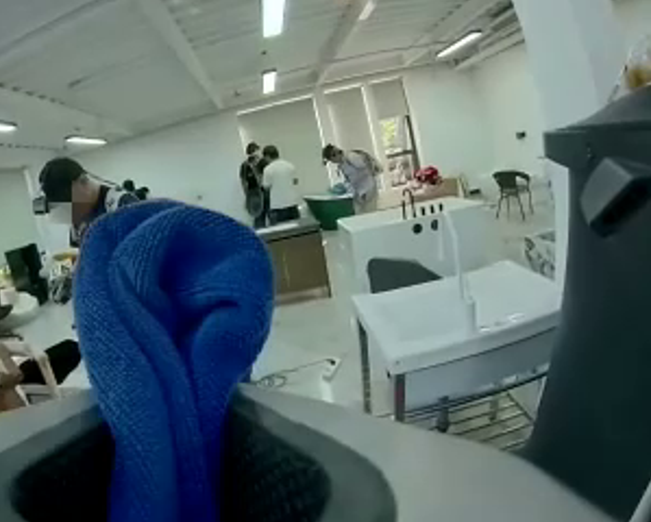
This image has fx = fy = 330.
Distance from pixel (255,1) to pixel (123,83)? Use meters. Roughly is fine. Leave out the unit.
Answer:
2.0
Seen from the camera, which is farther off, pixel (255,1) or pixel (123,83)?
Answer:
pixel (123,83)
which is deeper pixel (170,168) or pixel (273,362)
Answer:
pixel (170,168)
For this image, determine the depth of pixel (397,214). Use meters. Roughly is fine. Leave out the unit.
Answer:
3.6
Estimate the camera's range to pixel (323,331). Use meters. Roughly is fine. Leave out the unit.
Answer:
2.7
